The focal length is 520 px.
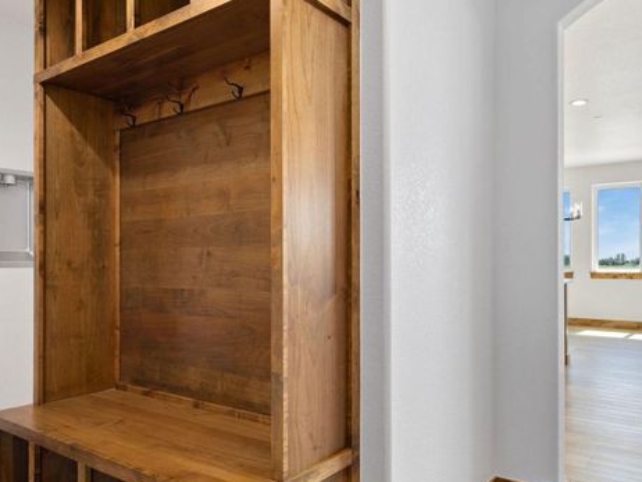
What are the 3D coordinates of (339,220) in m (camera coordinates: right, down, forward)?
(0.07, -0.06, 1.61)

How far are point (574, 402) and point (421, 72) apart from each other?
301 centimetres

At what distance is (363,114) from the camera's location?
1628 millimetres

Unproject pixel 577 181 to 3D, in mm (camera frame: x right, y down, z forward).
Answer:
(4304, -1007, 8153)

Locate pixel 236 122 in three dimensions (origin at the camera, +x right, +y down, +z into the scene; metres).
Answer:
(-0.29, -0.43, 2.00)

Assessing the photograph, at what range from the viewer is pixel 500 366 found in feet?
6.92

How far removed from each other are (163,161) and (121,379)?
98 centimetres

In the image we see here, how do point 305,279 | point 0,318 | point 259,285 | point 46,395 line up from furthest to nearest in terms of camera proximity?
point 0,318, point 46,395, point 259,285, point 305,279

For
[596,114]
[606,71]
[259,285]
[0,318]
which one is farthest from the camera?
[596,114]

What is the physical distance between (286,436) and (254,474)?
0.15 meters

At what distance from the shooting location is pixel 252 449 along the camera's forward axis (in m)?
1.62

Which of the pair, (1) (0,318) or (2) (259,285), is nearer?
(2) (259,285)

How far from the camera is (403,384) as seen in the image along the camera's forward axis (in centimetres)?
159

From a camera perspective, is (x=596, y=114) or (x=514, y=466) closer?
(x=514, y=466)

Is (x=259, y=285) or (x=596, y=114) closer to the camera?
(x=259, y=285)

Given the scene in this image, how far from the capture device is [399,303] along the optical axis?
159cm

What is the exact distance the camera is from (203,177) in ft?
6.93

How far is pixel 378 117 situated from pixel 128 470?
125 cm

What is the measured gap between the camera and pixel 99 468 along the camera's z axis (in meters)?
1.63

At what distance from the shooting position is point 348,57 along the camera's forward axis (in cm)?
166

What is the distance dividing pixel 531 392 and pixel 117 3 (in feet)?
7.80

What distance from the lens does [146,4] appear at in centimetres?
193

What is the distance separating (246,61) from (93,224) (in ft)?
3.41
